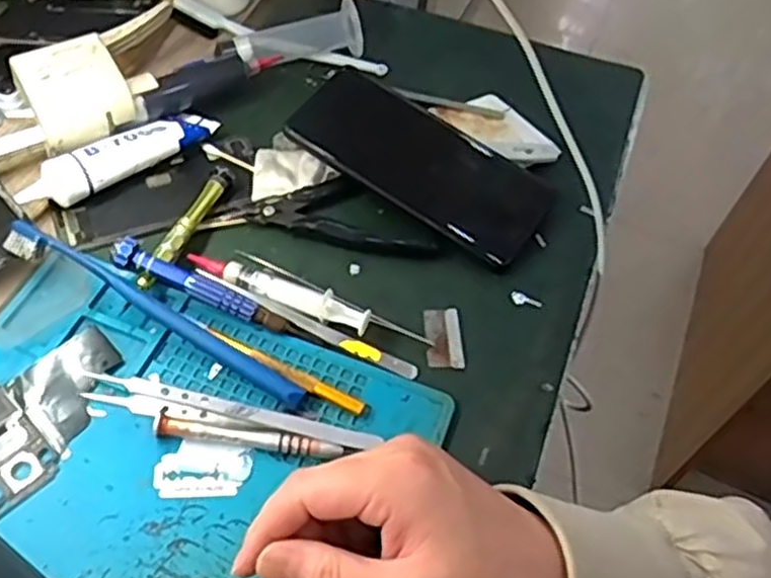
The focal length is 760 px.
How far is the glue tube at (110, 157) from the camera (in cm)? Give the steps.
Opposite edges: (24, 200), (199, 116)
Actual size parallel to the image plane ~ 12.5 cm
Apparent size = sqrt((199 - 24)**2 + (200 - 116)**2) = 194 px
Depth = focal length * actual size / apparent size = 760 * 12.5 / 194 = 49.0 cm
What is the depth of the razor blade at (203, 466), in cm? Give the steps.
Opposite edges: (153, 468), (252, 468)
Actual size parallel to the image plane ~ 4.9 cm
Apparent size = 252 - 153 = 99 px
Depth = focal length * actual size / apparent size = 760 * 4.9 / 99 = 37.6 cm
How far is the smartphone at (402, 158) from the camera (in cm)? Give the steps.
Opposite edges: (307, 98), (536, 235)
Actual size parallel to the image plane ~ 17.1 cm
Apparent size = sqrt((536 - 307)**2 + (235 - 98)**2) = 267 px
Depth = focal length * actual size / apparent size = 760 * 17.1 / 267 = 48.7 cm
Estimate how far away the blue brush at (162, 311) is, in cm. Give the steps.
Opposite edges: (10, 230), (303, 398)
Actual size parallel to the image plane ~ 18.2 cm
Apparent size = sqrt((303 - 10)**2 + (398 - 230)**2) = 338 px
Depth = focal length * actual size / apparent size = 760 * 18.2 / 338 = 40.9 cm
